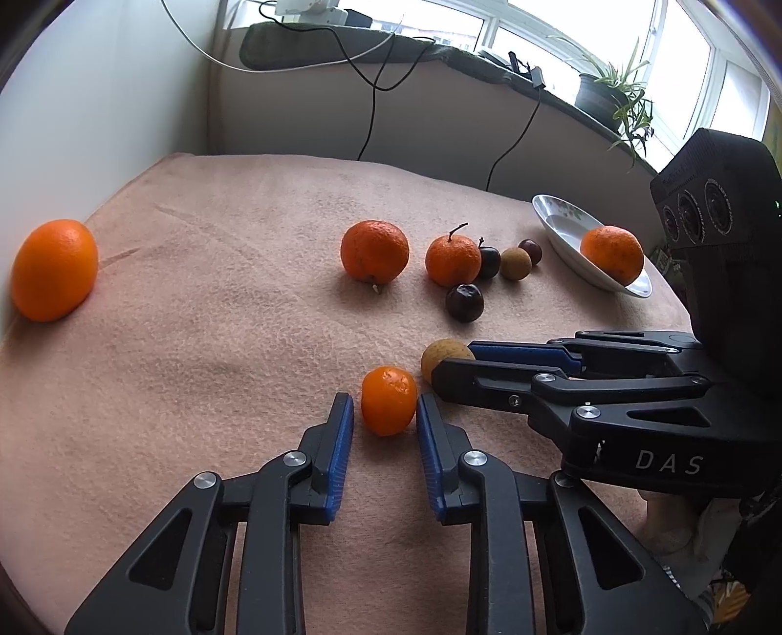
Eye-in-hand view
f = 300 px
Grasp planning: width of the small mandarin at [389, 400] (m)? 0.022 m
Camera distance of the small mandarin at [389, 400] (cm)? 11.2 cm
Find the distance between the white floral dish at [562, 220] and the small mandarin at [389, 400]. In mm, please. 350 mm
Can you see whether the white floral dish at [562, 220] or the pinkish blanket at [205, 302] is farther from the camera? The white floral dish
